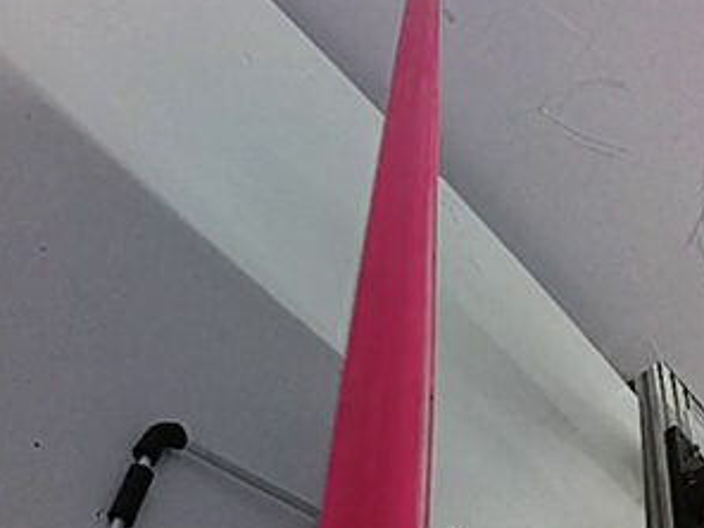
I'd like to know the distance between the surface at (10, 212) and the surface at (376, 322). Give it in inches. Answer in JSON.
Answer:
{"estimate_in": 12.7}
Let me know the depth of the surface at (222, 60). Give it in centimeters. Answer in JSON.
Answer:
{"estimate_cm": 59.5}
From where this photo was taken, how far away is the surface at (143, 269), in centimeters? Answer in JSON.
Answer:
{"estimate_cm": 39.1}
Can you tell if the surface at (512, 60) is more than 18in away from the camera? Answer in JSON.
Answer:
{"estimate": true}
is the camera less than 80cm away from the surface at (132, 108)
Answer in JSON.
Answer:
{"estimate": true}
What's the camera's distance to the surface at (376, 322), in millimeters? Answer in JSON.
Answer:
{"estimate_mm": 68}
